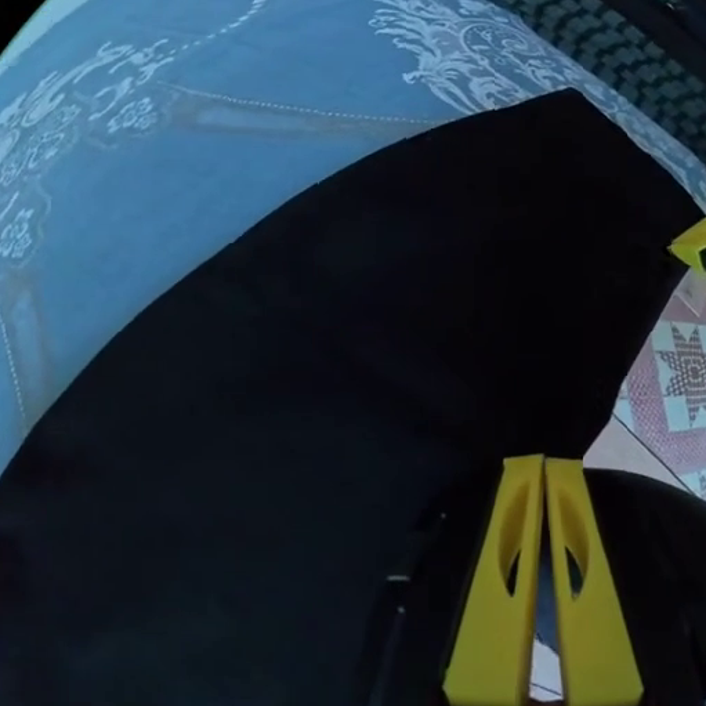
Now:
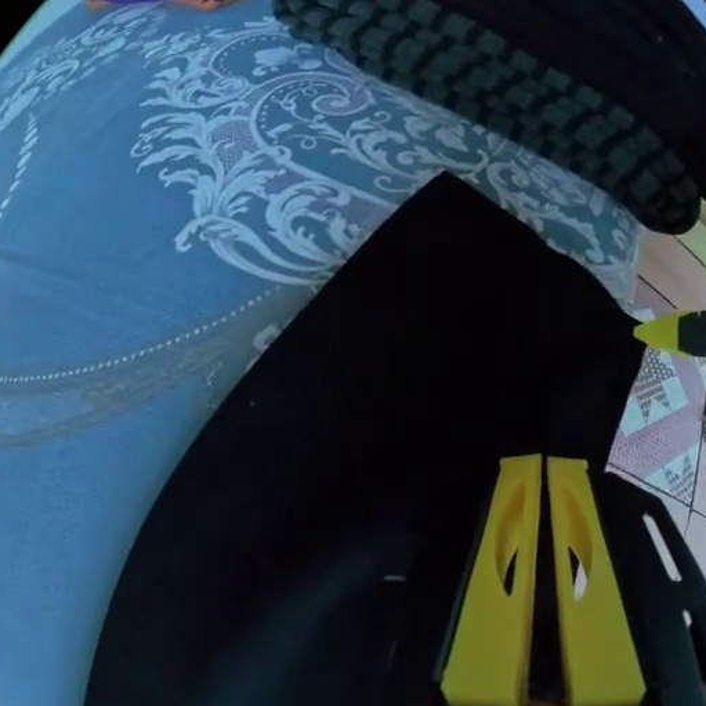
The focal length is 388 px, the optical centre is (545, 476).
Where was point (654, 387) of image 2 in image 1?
[704, 396]
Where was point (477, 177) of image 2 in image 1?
[606, 113]
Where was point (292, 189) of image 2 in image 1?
[487, 79]
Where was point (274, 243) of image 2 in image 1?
[473, 99]
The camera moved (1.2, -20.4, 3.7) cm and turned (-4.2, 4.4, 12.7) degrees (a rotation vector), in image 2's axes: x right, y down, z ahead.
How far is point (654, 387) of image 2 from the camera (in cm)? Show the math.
Match in image 1: (704, 396)
Lens distortion: too large to triangulate
Estimated depth ≈ 141.6 cm
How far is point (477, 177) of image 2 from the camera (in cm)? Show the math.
Match in image 1: (606, 113)
Lens distortion: too large to triangulate
Estimated depth ≈ 27.8 cm
